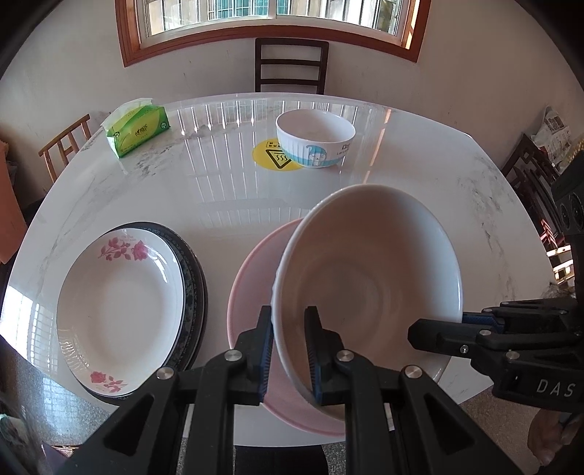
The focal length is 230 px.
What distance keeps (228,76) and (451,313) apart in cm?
121.3

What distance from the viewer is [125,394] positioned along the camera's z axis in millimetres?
116

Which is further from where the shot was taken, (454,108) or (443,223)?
(454,108)

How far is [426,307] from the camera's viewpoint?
0.123m

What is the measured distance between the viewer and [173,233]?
0.209 m

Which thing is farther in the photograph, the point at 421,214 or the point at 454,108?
the point at 454,108

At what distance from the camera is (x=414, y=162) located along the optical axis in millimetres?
356

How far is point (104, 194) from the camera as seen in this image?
0.922 ft

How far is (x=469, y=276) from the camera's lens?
0.233 metres

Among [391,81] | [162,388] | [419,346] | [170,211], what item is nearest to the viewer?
[162,388]

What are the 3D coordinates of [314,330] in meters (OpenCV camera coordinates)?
(0.011, 0.034, 0.094)

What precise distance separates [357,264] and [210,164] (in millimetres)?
279

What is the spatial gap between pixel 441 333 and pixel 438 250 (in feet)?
0.162

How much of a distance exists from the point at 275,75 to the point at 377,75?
21.26 inches

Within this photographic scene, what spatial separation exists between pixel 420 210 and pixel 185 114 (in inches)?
21.46

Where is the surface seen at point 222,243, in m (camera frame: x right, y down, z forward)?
(-0.073, -0.010, 0.239)

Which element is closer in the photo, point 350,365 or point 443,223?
point 350,365

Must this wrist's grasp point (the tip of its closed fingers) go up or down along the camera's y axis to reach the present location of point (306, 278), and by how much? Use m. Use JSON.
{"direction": "up", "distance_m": 0.020}

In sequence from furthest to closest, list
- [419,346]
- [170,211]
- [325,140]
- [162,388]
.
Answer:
[325,140], [170,211], [419,346], [162,388]

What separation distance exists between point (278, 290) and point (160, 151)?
0.398m

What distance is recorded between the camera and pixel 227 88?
2.858 ft

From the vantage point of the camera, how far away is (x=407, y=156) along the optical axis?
363 mm

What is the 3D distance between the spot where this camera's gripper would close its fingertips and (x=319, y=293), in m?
0.025

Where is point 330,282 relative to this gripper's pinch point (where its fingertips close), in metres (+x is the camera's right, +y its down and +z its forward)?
(0.027, -0.016, 0.012)

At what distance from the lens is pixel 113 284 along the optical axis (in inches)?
7.45

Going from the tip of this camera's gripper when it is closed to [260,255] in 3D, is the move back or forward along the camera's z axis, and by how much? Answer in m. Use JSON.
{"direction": "forward", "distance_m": 0.031}

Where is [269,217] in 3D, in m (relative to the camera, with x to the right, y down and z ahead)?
(-0.022, -0.041, 0.261)
